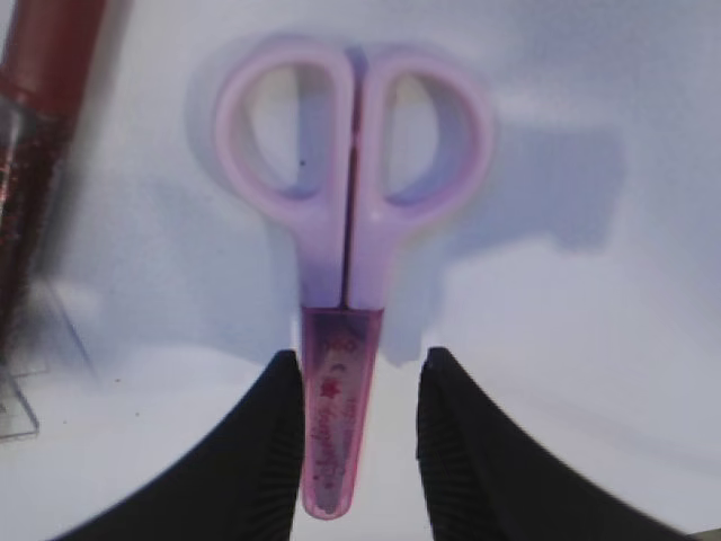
[request] Okay, the scissors near x=344, y=293 versus pixel x=127, y=472: which one's closer to the camera?
[reply] I'd say the scissors near x=344, y=293.
[request] How far away from the viewer does pixel x=407, y=223 sit, in centimetres? Roughly is fine.
[reply] Its depth is about 12 centimetres.
[request] how far away is pixel x=145, y=99 from the camera in this shot
Measure in centimetres. Roughly is fine.
[reply] Looks like 11 centimetres.
[request] Which is further off, pixel x=145, y=134 or pixel x=647, y=495?
[reply] I'd go with pixel x=647, y=495.
[request] Which of these two is further from the camera: pixel x=219, y=460, pixel x=701, y=466?
[reply] Pixel x=701, y=466, by depth.
[request] What is the Euclidean distance between pixel x=219, y=460 and the scissors near x=344, y=293, in centimetres? Roughly is fine.
[reply] Estimated: 5 centimetres.
